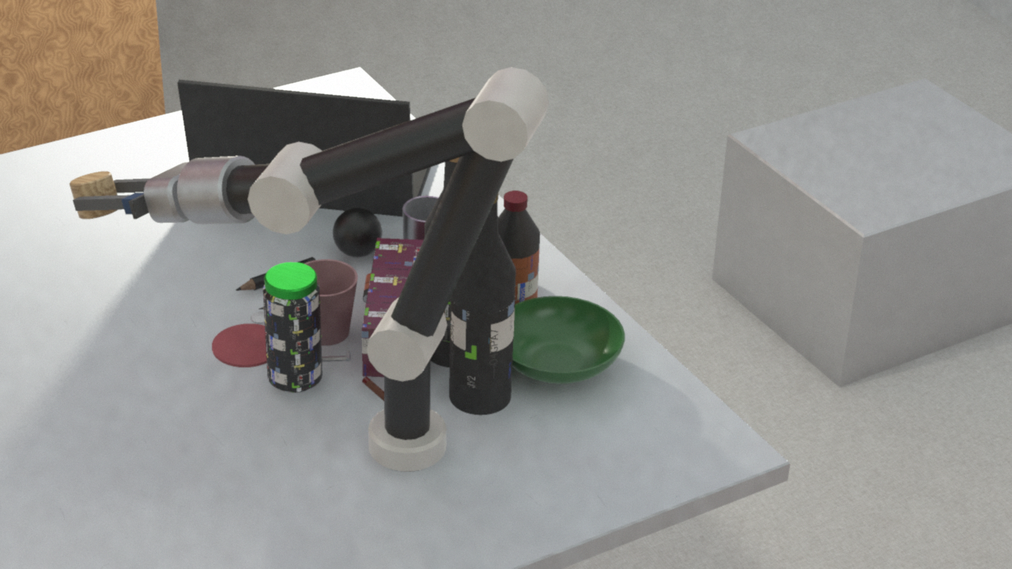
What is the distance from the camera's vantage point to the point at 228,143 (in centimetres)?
259.4

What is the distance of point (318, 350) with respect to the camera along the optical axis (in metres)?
2.289

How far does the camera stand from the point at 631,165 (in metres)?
4.527

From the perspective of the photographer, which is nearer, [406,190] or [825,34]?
[406,190]

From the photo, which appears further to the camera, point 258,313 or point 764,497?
point 764,497

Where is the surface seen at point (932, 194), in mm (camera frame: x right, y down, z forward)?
(845, -178, 3746)

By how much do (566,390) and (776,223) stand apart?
1622 mm

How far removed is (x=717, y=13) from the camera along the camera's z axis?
521.5 centimetres

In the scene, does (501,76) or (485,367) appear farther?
(485,367)

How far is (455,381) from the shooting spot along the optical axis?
227.2 cm

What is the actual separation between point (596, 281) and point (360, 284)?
5.437 ft

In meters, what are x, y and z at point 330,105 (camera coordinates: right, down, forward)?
(-0.233, -0.239, 2.520)

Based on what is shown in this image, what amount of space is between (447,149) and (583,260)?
2266 millimetres

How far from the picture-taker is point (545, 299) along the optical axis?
2.413m

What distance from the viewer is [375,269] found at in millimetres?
2404

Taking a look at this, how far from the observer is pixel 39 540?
2.077 meters

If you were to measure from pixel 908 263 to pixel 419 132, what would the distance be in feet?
6.587
